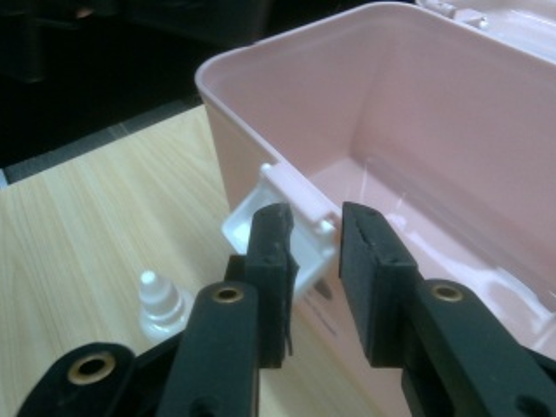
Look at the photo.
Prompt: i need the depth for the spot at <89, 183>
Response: 32.8 cm

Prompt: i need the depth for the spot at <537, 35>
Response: 32.1 cm

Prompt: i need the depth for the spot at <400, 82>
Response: 27.7 cm

